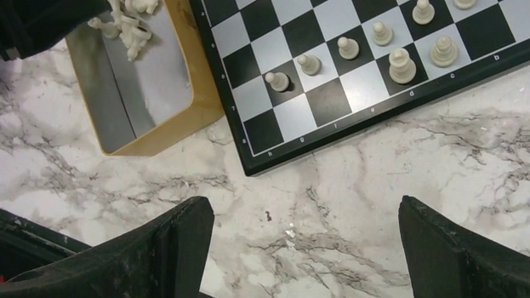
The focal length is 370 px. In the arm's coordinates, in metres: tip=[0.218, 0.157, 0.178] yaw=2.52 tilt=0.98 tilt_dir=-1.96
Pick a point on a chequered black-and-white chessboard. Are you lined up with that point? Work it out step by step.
Chequered black-and-white chessboard: at (278, 1)
Spot straight below the gripper: (378, 192)
Offset right in the picture ≈ -0.078 m
Offset up in the picture ≈ 0.164 m
Picture right, in the arm's axes = (cos(yaw), sin(yaw)) = (cos(2.52), sin(2.52)) = (-0.813, 0.582)
Picture up, in the arm's axes = (-sin(yaw), cos(yaw)) = (-0.582, -0.813)
Move = offset right * picture right + offset up * picture up = -0.078 * (-0.813, 0.582) + 0.164 * (-0.582, -0.813) = (-0.032, -0.179) m
Target = tip + move = (0.218, 0.157) + (-0.032, -0.179) = (0.186, -0.022) m
Length of the move = sqrt((-0.032)^2 + (-0.179)^2) = 0.182 m
Lined up (within 0.02 m)? 0.182 >= 0.02, so no
